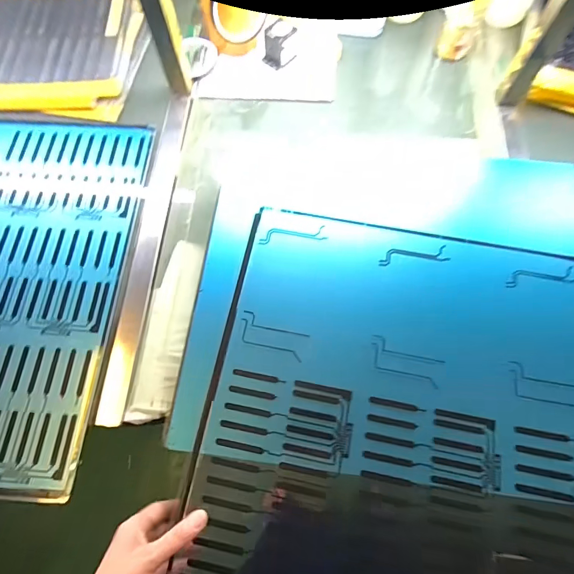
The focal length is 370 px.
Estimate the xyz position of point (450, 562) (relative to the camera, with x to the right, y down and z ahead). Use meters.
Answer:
(0.178, 0.299, 0.397)

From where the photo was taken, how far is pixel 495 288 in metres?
0.467

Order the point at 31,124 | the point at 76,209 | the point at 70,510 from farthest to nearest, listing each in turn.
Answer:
the point at 70,510 > the point at 31,124 > the point at 76,209

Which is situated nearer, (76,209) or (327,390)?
(327,390)

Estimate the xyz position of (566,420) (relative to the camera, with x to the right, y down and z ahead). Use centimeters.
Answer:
(31.0, 14.8, 40.6)

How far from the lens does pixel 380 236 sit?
1.602ft

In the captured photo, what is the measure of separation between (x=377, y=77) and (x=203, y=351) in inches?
26.66

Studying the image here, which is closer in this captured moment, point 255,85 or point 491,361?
point 491,361

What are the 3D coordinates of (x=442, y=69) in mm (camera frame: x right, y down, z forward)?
(278, -388, 654)

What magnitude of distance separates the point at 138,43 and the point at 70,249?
0.386m

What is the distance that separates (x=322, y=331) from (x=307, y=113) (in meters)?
0.347

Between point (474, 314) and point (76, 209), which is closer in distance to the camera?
point (474, 314)

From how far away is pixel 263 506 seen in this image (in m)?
0.381

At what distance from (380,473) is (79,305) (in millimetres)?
410

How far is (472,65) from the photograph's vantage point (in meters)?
0.637

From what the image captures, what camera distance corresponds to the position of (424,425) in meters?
0.408

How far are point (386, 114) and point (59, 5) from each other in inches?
24.16

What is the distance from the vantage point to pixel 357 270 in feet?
1.550

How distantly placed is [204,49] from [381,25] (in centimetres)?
30.3

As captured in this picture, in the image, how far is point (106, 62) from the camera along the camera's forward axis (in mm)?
612

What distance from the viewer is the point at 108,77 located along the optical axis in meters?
0.601

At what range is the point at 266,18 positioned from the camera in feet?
1.910

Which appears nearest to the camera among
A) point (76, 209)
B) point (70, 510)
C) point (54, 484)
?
point (54, 484)
